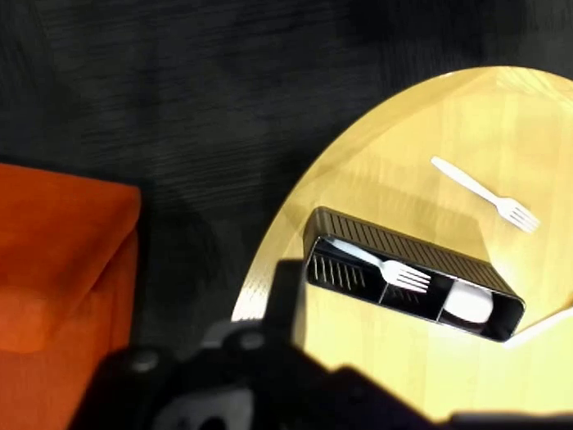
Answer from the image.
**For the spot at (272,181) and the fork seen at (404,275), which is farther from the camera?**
spot at (272,181)

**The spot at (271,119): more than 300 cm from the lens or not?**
no

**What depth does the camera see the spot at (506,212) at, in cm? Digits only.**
73.6

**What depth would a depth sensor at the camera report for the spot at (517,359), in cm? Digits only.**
81.2

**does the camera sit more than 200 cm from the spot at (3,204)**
no

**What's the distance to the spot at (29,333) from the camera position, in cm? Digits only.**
74.1

